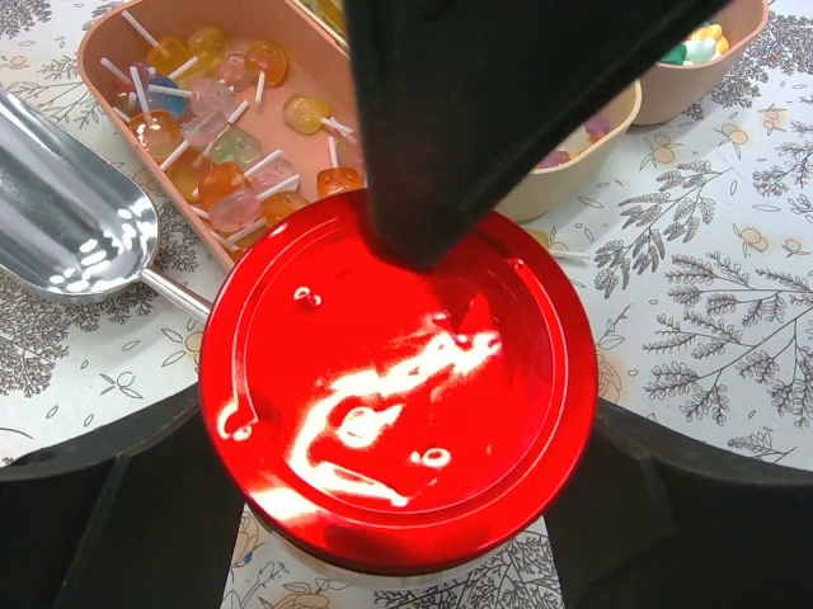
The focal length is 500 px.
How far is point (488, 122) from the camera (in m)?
0.067
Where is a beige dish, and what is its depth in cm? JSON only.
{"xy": [546, 189], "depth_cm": 21.4}
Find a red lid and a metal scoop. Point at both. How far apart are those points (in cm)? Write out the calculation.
Red lid: pixel (399, 412), depth ≈ 7.6 cm
Metal scoop: pixel (78, 221), depth ≈ 20.8 cm
Offset across the image ≈ 14.5 cm
Depth offset = 20.8 - 7.6 = 13.2 cm
Straight-line distance = √(offset across the image² + depth offset²) = √(14.5² + 13.2²) = 19.6 cm
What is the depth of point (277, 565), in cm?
17.8
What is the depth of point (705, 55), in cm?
26.6
